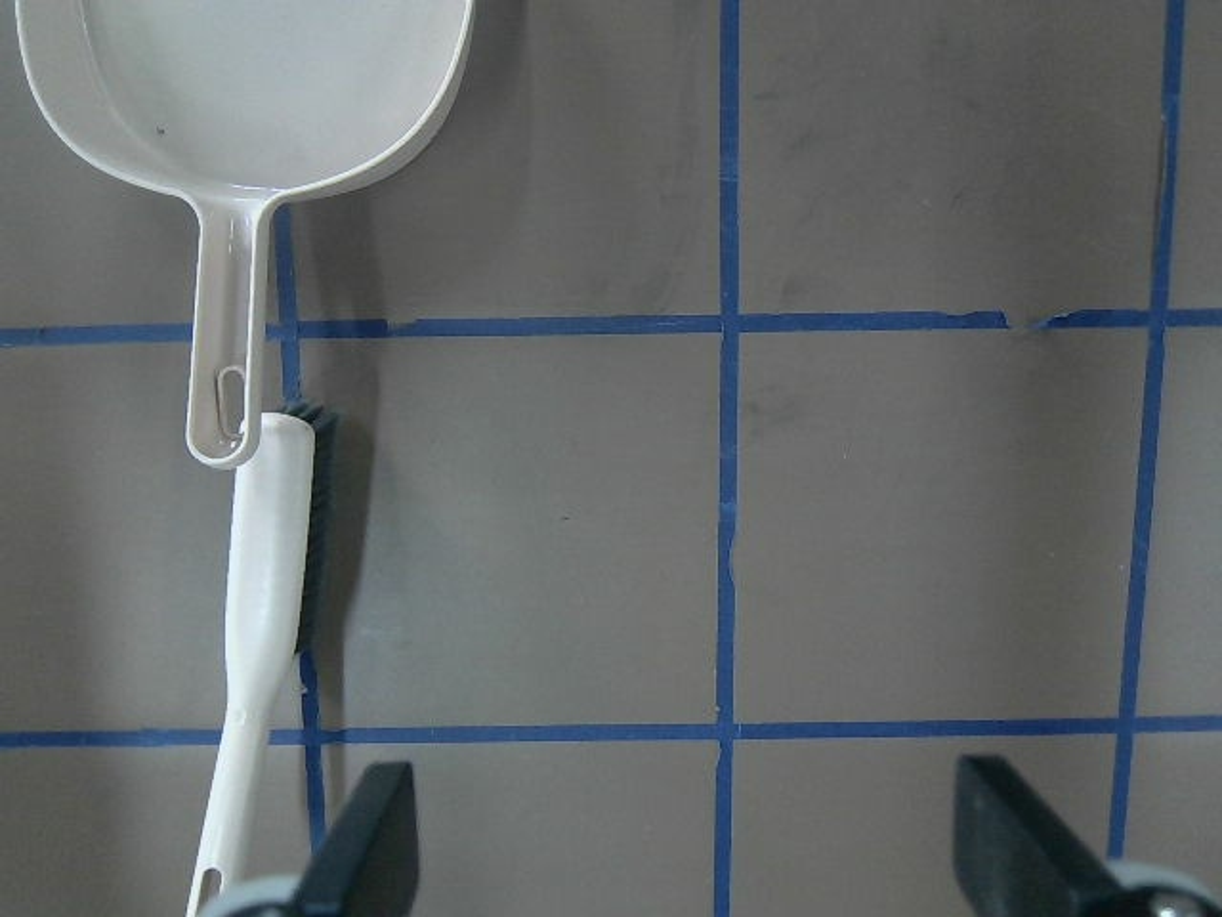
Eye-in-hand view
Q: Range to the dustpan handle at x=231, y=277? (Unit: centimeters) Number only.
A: 41.6
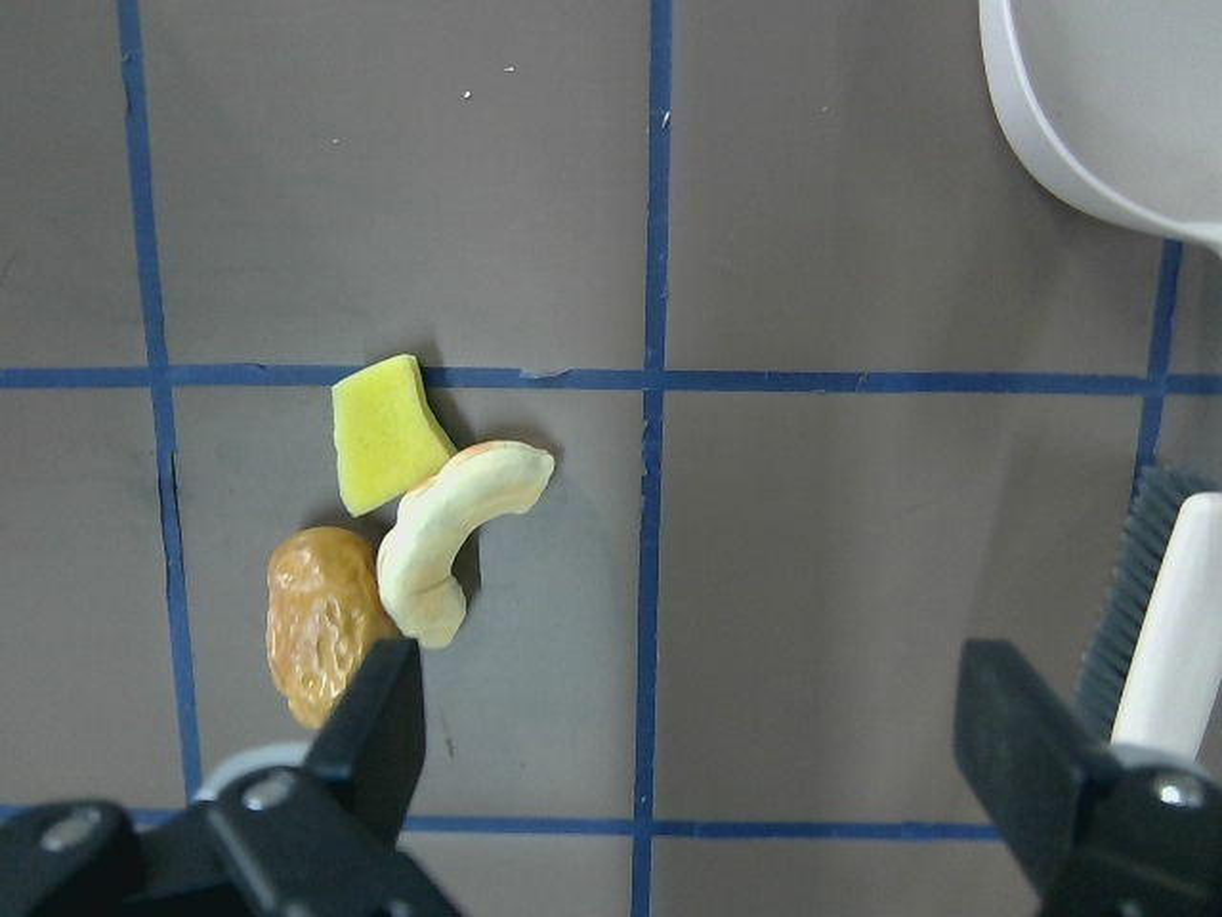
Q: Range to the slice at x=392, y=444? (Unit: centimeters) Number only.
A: 42.1
